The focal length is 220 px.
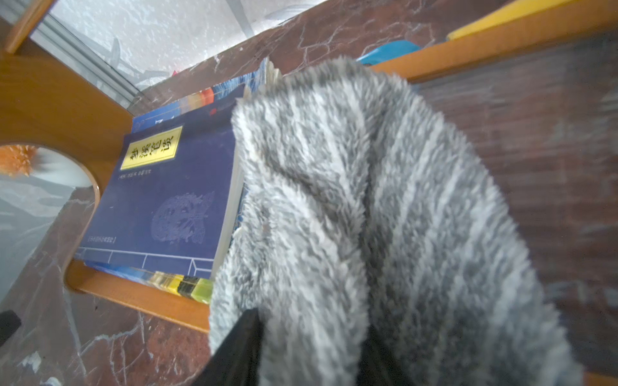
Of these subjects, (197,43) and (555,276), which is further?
(197,43)

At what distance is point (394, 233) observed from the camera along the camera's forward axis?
8.5cm

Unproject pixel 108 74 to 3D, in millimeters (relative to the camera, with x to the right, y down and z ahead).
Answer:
(-464, -267, 518)

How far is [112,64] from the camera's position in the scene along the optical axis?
0.51 metres

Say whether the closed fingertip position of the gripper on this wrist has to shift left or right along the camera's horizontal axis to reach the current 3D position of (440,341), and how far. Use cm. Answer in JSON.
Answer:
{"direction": "right", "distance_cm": 4.7}

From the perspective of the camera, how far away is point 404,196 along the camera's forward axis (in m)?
0.08

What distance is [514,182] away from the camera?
11.4cm

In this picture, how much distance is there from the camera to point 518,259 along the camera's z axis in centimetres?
6.6

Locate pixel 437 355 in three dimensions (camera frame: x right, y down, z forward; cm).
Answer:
(4.6, 5.1, 7.4)

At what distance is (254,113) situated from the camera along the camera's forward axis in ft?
0.32

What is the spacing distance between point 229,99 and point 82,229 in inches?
13.92

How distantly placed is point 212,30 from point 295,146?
1.448 ft

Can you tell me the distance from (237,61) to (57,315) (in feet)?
1.30

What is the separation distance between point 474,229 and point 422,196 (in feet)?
0.06

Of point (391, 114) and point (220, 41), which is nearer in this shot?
point (391, 114)

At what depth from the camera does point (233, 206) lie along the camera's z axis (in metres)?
0.14

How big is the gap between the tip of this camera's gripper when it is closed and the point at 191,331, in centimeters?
12.2

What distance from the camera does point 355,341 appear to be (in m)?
0.06

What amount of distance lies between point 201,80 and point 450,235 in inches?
17.05

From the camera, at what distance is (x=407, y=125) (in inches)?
3.48

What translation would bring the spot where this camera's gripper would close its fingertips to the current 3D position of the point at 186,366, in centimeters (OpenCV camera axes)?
(-8.3, 6.5, 6.0)

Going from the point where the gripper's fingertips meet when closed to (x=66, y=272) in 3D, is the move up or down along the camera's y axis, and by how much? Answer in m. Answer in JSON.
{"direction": "down", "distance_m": 0.022}

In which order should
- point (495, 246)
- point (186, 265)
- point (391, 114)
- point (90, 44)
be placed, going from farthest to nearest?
point (90, 44)
point (186, 265)
point (391, 114)
point (495, 246)

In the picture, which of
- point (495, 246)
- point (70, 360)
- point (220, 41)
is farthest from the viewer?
point (220, 41)

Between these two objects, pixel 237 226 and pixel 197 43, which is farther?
pixel 197 43

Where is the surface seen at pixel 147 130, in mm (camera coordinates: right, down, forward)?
(-165, -64, 232)

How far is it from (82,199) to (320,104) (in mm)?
517
